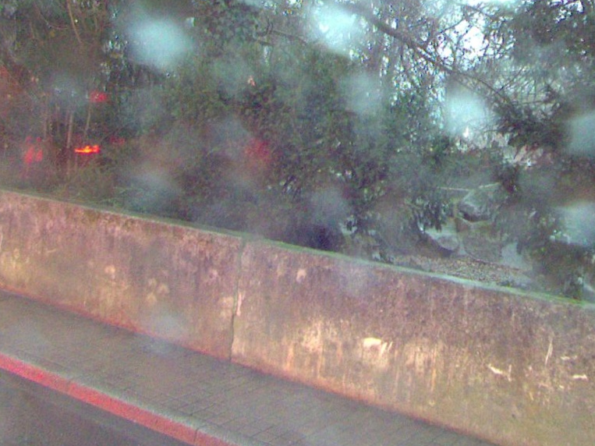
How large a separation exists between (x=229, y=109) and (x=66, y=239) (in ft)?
5.28

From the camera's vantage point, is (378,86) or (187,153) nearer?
(378,86)

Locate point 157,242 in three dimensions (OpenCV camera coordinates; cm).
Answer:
(-98, 12, 560)

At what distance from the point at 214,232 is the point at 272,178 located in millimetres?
647

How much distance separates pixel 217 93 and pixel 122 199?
9.79 ft

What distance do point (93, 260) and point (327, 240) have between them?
182 centimetres

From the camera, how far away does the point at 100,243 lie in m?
5.97

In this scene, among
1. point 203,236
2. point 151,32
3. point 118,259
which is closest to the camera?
point 118,259

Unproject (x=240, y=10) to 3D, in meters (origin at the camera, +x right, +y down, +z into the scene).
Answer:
(-0.56, -2.06, 7.72)

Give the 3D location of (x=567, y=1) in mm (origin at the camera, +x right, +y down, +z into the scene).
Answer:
(1748, -1383, 4788)

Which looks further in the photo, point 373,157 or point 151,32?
point 151,32

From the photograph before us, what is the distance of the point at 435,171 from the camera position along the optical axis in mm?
6052

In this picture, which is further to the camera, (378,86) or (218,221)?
(218,221)

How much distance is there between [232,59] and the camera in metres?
6.66

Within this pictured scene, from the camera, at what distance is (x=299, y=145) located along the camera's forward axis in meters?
6.06

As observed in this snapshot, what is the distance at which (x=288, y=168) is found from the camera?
6.18m

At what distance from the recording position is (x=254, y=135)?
626cm

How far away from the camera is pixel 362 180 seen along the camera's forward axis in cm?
606

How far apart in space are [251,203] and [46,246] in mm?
1651

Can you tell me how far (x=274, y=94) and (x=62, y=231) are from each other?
6.48 ft

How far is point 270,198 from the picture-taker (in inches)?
247

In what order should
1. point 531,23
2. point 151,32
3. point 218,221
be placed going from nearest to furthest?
point 531,23, point 218,221, point 151,32

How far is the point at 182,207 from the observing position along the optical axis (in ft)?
23.1
